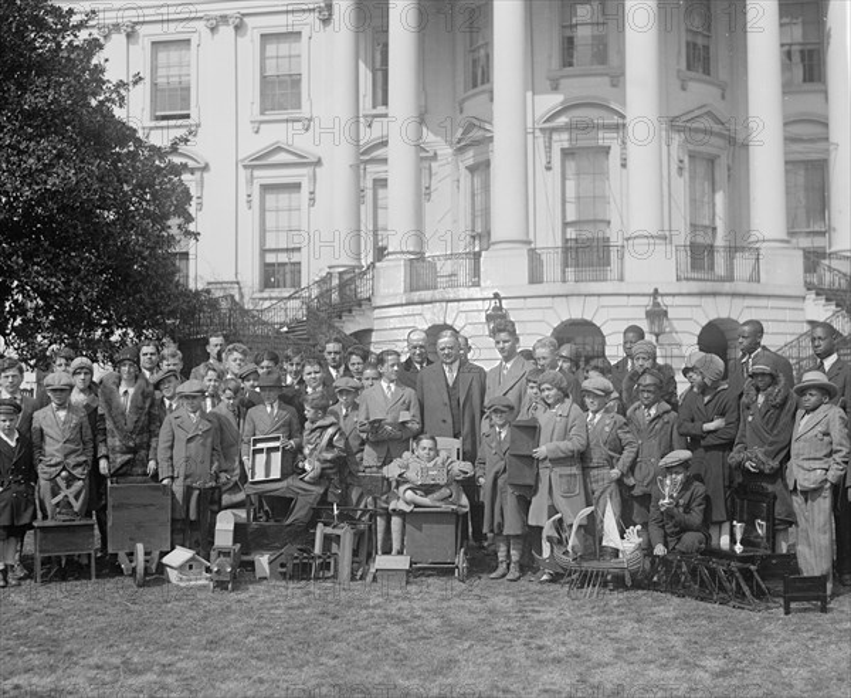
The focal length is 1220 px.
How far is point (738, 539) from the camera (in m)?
10.88
